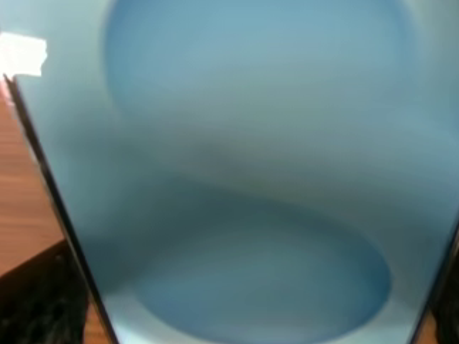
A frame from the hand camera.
To aim straight at the phone near (262,12), how far up or down in the tool frame should the gripper travel (mm)? No need to be exact. Just the number. Use signs: + is down.

-56

